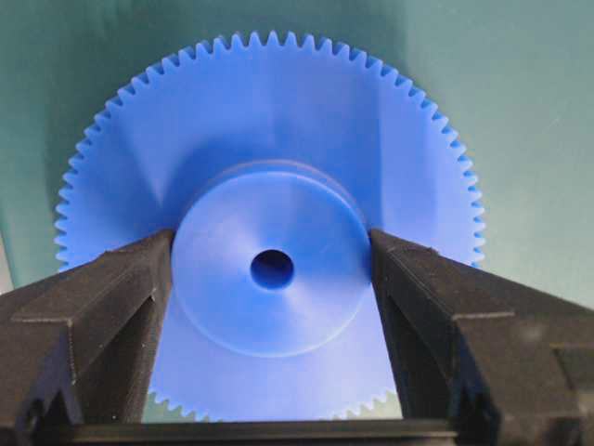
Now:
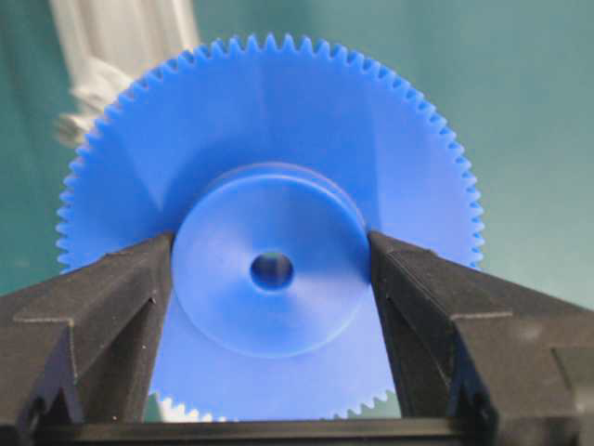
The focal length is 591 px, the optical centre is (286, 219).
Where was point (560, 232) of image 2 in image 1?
[549, 95]
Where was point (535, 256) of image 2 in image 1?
[497, 134]
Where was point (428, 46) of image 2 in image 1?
out of view
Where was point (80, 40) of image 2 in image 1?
out of view
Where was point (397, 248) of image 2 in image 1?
moved
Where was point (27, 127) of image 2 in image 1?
out of view
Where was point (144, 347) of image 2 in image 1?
moved
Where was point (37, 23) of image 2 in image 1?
out of view
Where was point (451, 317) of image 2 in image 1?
on the gripper
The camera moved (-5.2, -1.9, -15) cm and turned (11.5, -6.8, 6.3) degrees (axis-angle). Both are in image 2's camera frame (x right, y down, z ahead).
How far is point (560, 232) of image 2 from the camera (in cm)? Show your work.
Match in image 1: (549, 95)
Lens distortion: small
Corrected for the turn = (549, 95) rotated by (-11.5, 6.8, -6.3) degrees = (620, 179)
Disparity in x = 620 - 560 = 60 px
Pixels from centre = 620 - 286 = 334 px
Depth = (focal length × move right - pixels from centre × move ahead) / disparity = (591 × (-5.2) - 334 × (-15)) / 60 = (-3073.2 - (-5010)) / 60 = 1936.8 / 60 = 32.3 cm
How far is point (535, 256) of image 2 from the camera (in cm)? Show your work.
Match in image 1: (497, 134)
Lens distortion: small
Corrected for the turn = (497, 134) rotated by (-11.5, 6.8, -6.3) degrees = (572, 224)
Disparity in x = 572 - 535 = 37 px
Pixels from centre = 572 - 286 = 286 px
Depth = (focal length × move right - pixels from centre × move ahead) / disparity = (591 × (-5.2) - 286 × (-15)) / 37 = (-3073.2 - (-4290)) / 37 = 1216.8 / 37 = 32.9 cm
